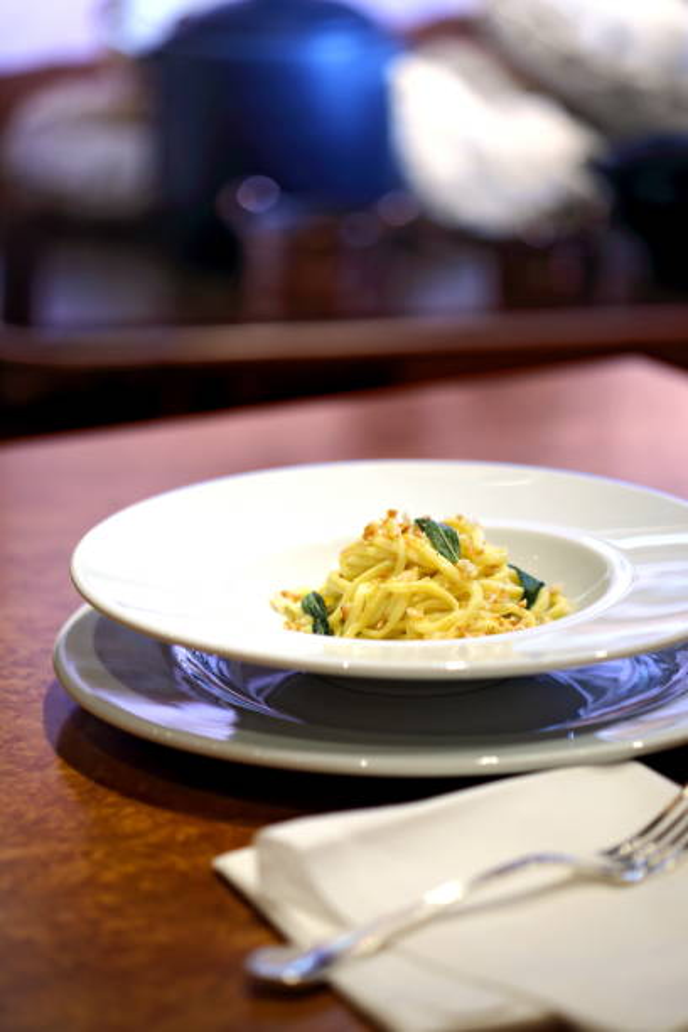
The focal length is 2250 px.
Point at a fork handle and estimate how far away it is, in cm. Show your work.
Location: (395, 921)
Endpoints: (253, 975), (611, 864)
Apparent size = sqrt((611 - 253)^2 + (975 - 864)^2) = 375 px
Real size: about 12.3 cm
Depth = focal length * real size / apparent size = 2250 * 12.3 / 375 = 73.8 cm
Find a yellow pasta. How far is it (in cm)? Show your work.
Location: (420, 587)
Endpoints: (272, 601), (559, 587)
Apparent size = sqrt((559 - 272)^2 + (601 - 587)^2) = 287 px
Real size: about 12.2 cm
Depth = focal length * real size / apparent size = 2250 * 12.2 / 287 = 95.6 cm
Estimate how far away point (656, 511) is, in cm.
102.5
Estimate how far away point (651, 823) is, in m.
0.80
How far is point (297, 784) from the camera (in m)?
0.87
